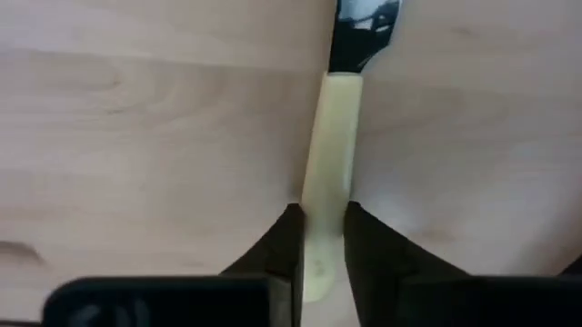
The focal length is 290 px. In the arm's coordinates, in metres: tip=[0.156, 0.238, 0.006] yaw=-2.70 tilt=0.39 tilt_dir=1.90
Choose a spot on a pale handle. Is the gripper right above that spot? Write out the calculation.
Pale handle: at (330, 163)
Where the gripper would land: (320, 215)
Error right in the image: about 0.002 m
Error up in the image: about 0.025 m
Image right, in the arm's axes = (cos(yaw), sin(yaw)) = (cos(-2.70), sin(-2.70)) = (-0.904, -0.427)
Image up, in the arm's axes = (-sin(yaw), cos(yaw)) = (0.427, -0.904)
Move = error right * image right + error up * image up = 0.002 * (-0.904, -0.427) + 0.025 * (0.427, -0.904) = (0.009, -0.023) m
Goal = tip + move = (0.156, 0.238) + (0.009, -0.023) = (0.165, 0.215) m
Length of the move = sqrt(0.009^2 + (-0.023)^2) = 0.025 m
Lined up (within 0.02 m)? 0.025 >= 0.02, so no
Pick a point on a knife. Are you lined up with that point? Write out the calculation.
Knife: at (366, 17)
Where the gripper would land: (320, 215)
Error right in the image: about 0.006 m
Error up in the image: about 0.067 m
Image right, in the arm's axes = (cos(yaw), sin(yaw)) = (cos(-2.70), sin(-2.70)) = (-0.904, -0.427)
Image up, in the arm's axes = (-sin(yaw), cos(yaw)) = (0.427, -0.904)
Move = error right * image right + error up * image up = 0.006 * (-0.904, -0.427) + 0.067 * (0.427, -0.904) = (0.023, -0.063) m
Goal = tip + move = (0.156, 0.238) + (0.023, -0.063) = (0.179, 0.175) m
Length of the move = sqrt(0.023^2 + (-0.063)^2) = 0.067 m
Lined up (within 0.02 m)? 0.067 >= 0.02, so no
